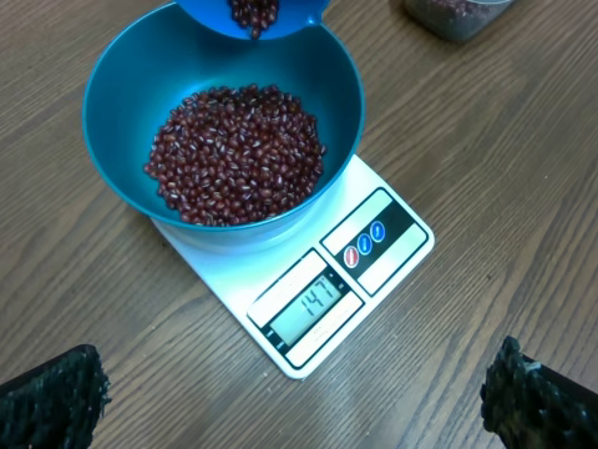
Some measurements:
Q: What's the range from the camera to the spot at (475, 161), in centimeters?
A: 35.1 cm.
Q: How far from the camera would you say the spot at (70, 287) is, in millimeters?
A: 303 mm.
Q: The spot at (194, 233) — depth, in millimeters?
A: 260 mm.
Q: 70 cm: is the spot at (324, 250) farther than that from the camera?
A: No.
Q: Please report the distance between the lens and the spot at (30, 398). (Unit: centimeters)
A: 7.2 cm.
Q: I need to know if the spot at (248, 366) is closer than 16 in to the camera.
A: Yes.
